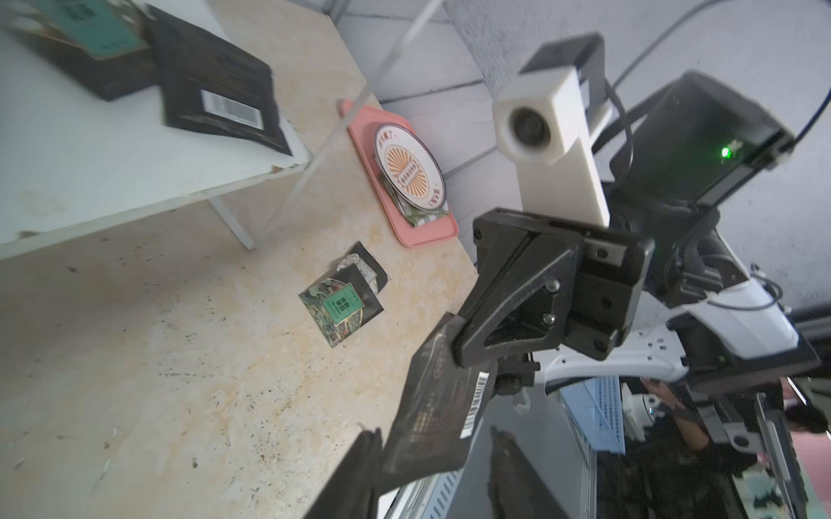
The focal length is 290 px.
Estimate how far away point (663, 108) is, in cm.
16.6
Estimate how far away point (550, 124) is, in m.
0.120
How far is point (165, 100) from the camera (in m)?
0.178
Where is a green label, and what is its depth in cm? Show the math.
Pixel: (342, 303)
Opposite edges: (328, 313), (357, 294)
Apparent size = √((357 − 328)² + (313 − 294)²) = 35 px
Real size ≈ 4.6 cm
Distance from the camera = focal length × real size ÷ apparent size = 290 × 4.6 ÷ 35 = 38.1 cm
